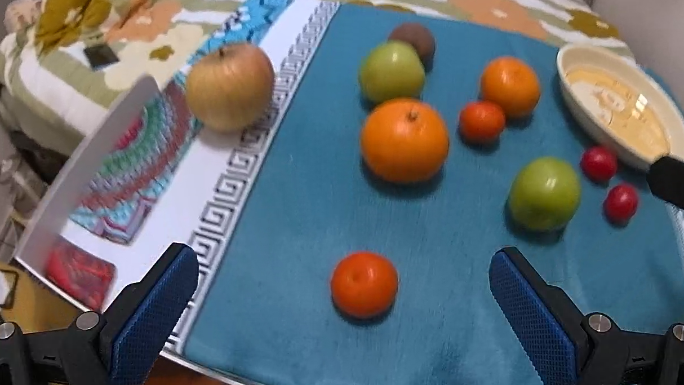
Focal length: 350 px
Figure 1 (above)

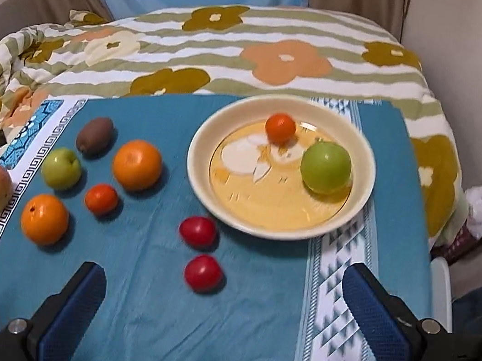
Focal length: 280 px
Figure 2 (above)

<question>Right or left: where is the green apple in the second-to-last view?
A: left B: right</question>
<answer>B</answer>
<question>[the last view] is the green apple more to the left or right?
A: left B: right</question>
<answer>A</answer>
